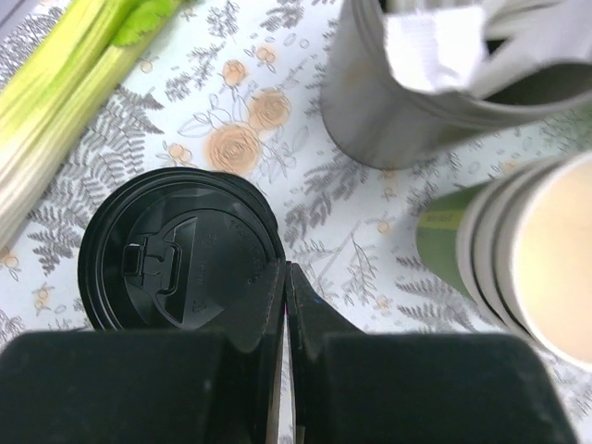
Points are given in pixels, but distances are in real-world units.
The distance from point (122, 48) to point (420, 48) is 0.244 meters.
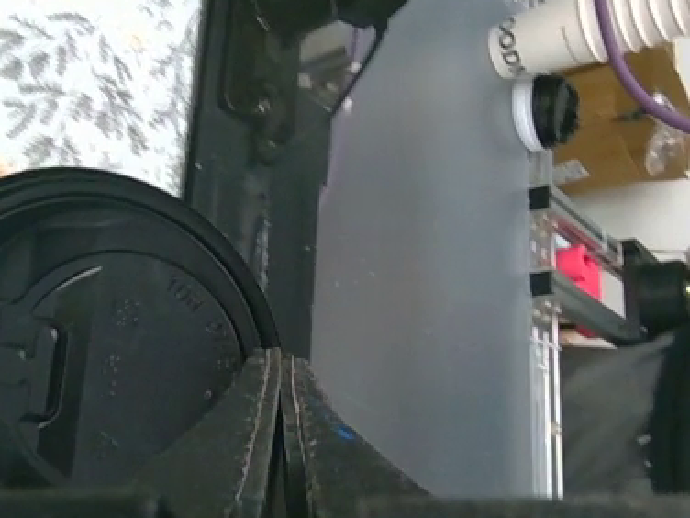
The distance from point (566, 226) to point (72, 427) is 0.841 meters.
